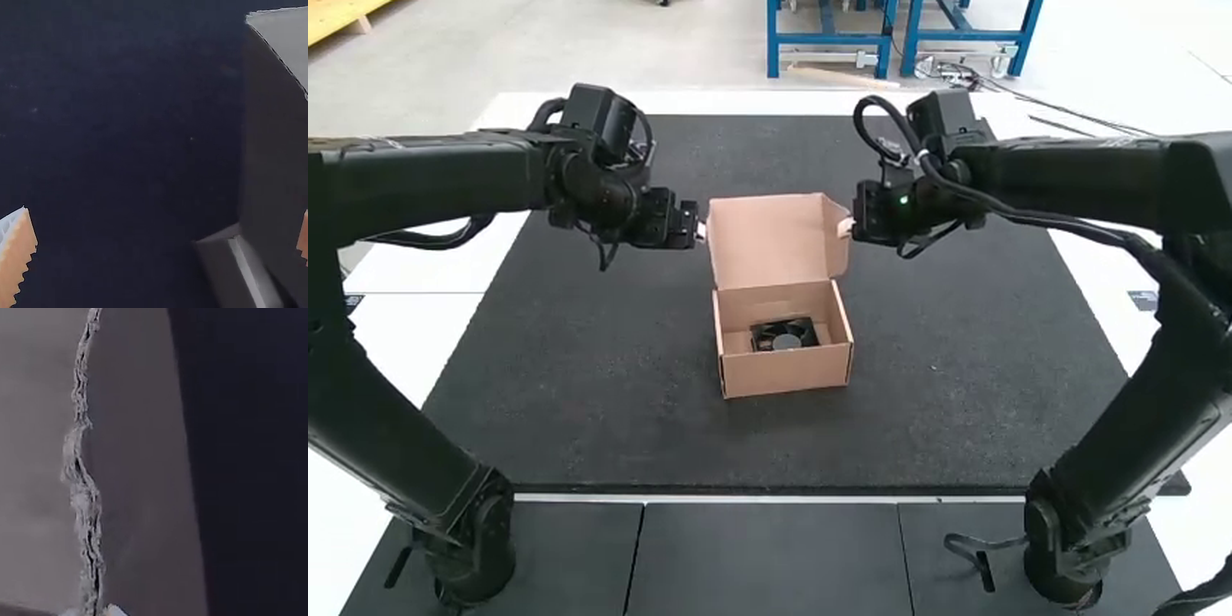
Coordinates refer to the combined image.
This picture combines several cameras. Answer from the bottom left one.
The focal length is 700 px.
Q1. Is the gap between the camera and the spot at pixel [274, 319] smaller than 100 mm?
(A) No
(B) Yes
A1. A

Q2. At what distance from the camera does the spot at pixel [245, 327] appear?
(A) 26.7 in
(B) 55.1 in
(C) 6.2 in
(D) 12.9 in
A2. D

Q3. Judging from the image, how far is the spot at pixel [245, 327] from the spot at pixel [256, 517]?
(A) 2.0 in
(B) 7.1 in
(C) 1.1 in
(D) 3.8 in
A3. D

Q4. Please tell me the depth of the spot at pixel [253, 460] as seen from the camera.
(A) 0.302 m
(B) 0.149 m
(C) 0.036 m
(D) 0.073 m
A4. A

